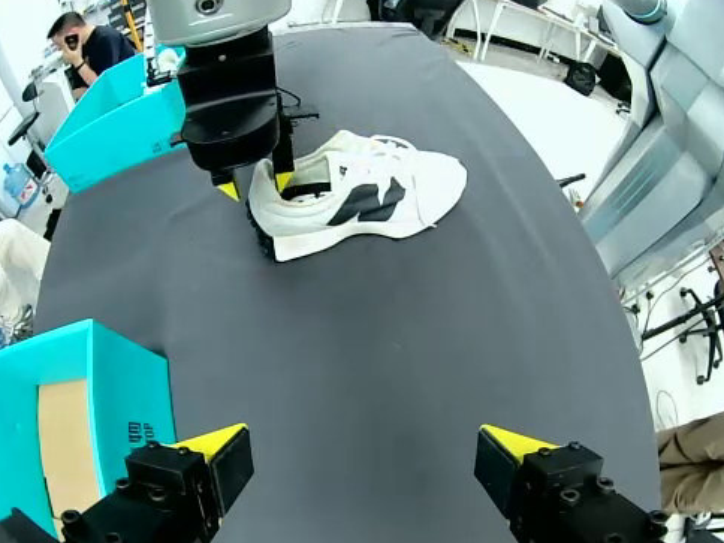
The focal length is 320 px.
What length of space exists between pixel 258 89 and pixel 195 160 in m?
0.069

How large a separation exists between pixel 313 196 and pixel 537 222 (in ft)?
1.118

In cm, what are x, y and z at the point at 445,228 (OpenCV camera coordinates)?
(11.3, -6.1, 42.0)

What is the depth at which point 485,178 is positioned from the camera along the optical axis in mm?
477

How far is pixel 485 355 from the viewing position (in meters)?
0.339

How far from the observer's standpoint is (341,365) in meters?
0.327

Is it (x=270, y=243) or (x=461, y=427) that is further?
(x=270, y=243)

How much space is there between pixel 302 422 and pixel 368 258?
0.684ft

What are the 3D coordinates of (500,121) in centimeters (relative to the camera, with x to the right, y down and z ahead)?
(28.8, -32.7, 57.3)

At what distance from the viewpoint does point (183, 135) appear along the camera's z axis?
180 mm

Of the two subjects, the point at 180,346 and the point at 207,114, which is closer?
the point at 207,114

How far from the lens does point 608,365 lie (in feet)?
1.099

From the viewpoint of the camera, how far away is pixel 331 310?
14.04 inches

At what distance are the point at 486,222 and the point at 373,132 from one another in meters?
0.248

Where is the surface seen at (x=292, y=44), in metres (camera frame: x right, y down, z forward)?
(-0.201, -0.678, 0.738)

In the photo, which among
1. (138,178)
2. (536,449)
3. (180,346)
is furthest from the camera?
(138,178)

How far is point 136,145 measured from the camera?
0.442 metres

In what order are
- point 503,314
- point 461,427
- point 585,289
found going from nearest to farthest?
1. point 461,427
2. point 503,314
3. point 585,289

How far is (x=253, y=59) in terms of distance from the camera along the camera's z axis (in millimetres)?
173

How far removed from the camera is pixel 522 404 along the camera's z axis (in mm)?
311

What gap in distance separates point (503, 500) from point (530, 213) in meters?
0.465

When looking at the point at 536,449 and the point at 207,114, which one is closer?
the point at 536,449

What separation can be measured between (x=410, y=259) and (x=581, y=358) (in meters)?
0.271
